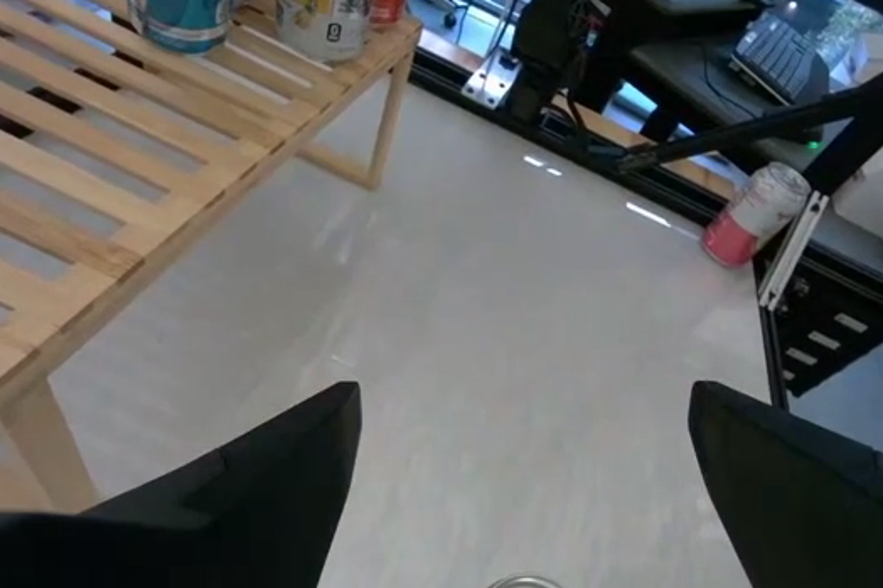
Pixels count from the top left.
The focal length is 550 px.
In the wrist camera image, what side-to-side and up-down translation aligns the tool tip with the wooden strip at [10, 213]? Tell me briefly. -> Move the gripper 185 mm left and 20 mm up.
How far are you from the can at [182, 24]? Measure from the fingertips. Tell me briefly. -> Around 289 mm, I'd say.
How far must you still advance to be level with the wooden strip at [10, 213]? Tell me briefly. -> The wooden strip at [10, 213] is 108 mm ahead.
